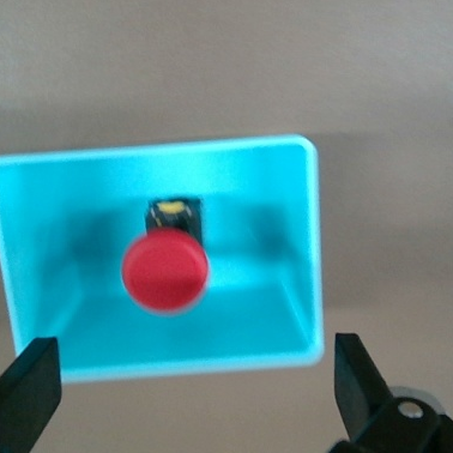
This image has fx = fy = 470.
the button at (x=164, y=273) from gripper fingertips (centimeters) = 4.7
up/down move to align with the box at (x=4, y=237) (tool frame) (centimeters; use signs: + is down) = -2.8
the box at (x=4, y=237) horizontal side vs hand = left
measured depth of the box at (x=4, y=237) (centimeters) = 20.9
